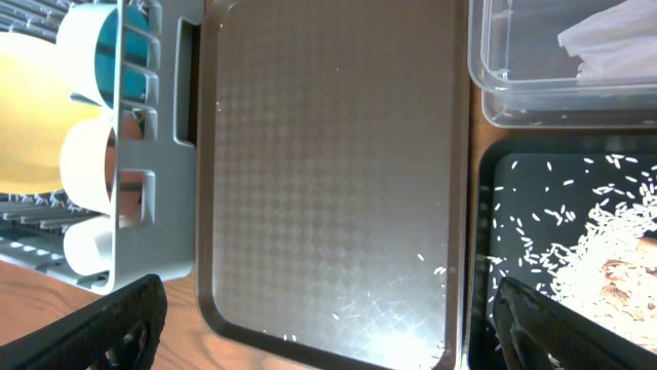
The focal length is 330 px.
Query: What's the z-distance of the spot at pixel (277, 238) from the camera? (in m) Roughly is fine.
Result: Around 0.36 meters
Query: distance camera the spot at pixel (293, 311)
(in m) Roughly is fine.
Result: Around 0.36 meters
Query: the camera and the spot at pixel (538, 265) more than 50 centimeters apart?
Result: No
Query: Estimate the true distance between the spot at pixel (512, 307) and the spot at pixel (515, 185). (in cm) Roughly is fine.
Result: Around 20 centimeters
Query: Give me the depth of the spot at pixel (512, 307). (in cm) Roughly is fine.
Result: Around 9 centimeters
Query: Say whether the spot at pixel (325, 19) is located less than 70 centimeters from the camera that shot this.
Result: Yes
